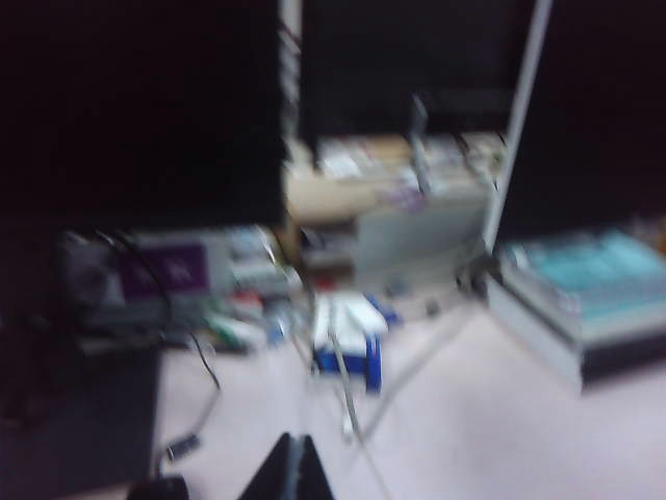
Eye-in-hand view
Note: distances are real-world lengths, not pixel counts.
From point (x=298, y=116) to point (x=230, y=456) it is 54.4 centimetres.
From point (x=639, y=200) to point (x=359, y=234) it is 40.8 centimetres.
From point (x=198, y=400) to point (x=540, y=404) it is 45.2 centimetres.
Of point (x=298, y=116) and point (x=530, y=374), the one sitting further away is point (x=298, y=116).
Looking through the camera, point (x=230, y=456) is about 53.5 centimetres away.
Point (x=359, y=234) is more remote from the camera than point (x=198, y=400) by 14.3 centimetres.
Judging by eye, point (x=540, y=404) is 64.0 centimetres from the camera.
